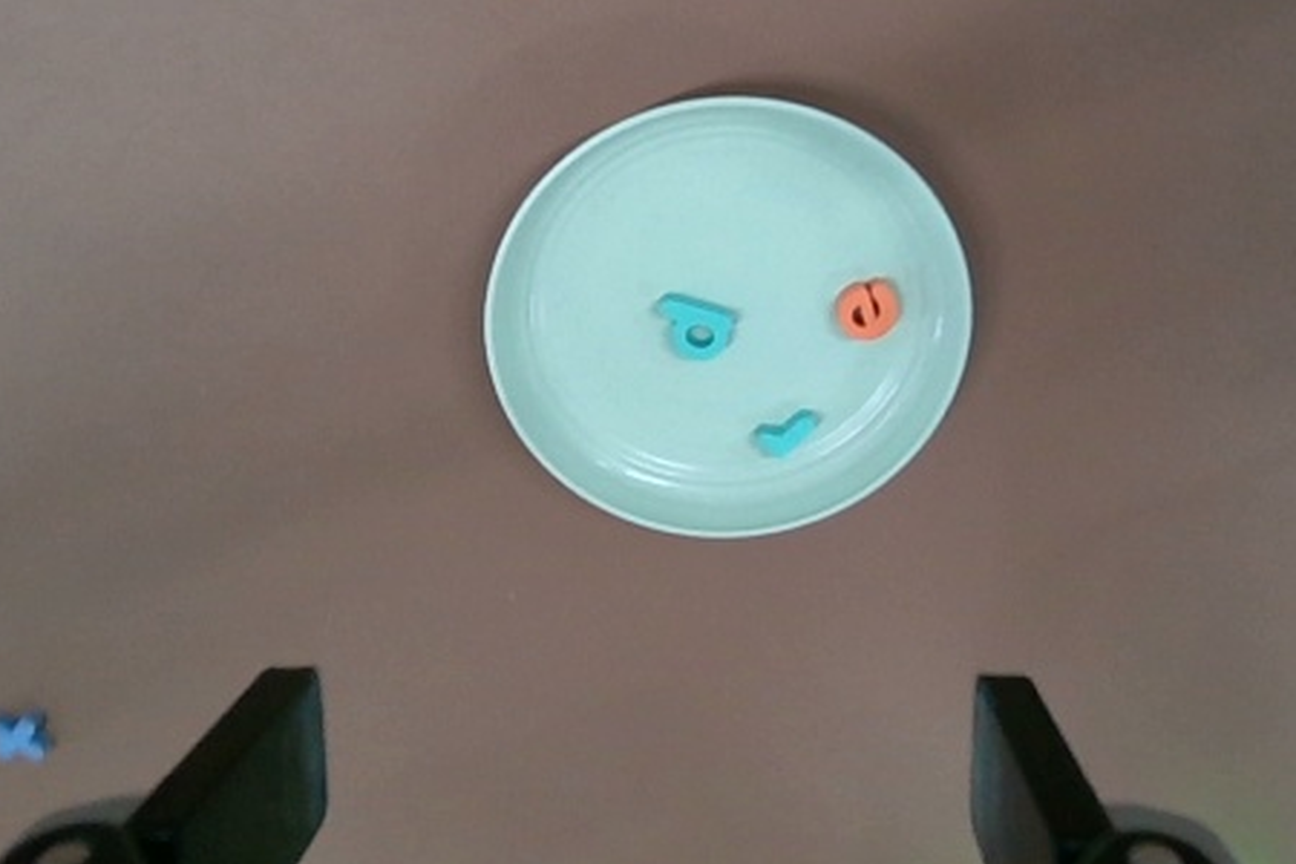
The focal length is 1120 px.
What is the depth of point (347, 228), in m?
0.454
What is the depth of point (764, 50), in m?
0.431
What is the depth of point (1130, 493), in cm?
52.5
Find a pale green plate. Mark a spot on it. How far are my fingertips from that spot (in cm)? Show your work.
Where the fingertips would meet: at (659, 701), depth ≈ 16.4 cm
Pale green plate: at (756, 205), depth ≈ 45.4 cm
Ahead = object depth − fingertip depth = 45.4 − 16.4 = 29.0 cm
Right of the fingertips ≈ 2.0 cm
Down from the fingertips ≈ -9.6 cm
Total distance = √(ahead² + right² + down²) = √(29.0² + 2.0² + (-9.6)²) = 30.6 cm
